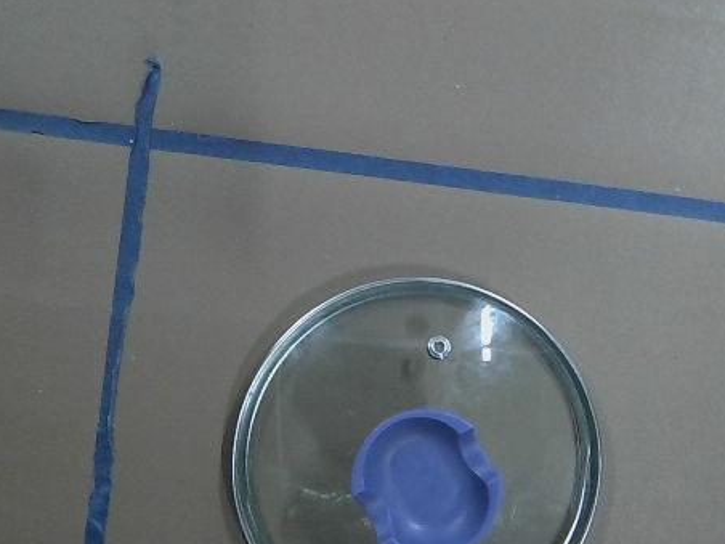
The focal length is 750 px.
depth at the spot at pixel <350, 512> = 14 inches
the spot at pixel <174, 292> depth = 14 inches
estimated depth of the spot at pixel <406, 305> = 14 inches
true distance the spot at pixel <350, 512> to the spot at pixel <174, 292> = 5 inches
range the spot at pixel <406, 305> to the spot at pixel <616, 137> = 5 inches
